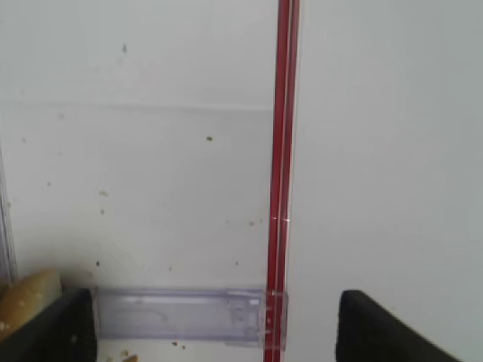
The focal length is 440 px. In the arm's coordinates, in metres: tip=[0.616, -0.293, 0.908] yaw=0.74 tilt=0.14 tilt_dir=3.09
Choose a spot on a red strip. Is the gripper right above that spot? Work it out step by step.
Red strip: pixel (287, 35)
Going straight down, the gripper lands at: (238, 195)
Gap right in the image ≈ 0.023 m
Gap up in the image ≈ 0.085 m
Image right, in the arm's axes = (cos(yaw), sin(yaw)) = (cos(0.74), sin(0.74)) = (0.738, 0.674)
Image up, in the arm's axes = (-sin(yaw), cos(yaw)) = (-0.674, 0.738)
Move = gap right · image right + gap up · image up = 0.023 · (0.738, 0.674) + 0.085 · (-0.674, 0.738) = (-0.040, 0.078) m
Goal = tip + move = (0.616, -0.293) + (-0.040, 0.078) = (0.576, -0.215) m
Distance to move = √((-0.040)² + 0.078²) = 0.088 m
Lined up (within 0.02 m)? 0.088 ≥ 0.02, so no
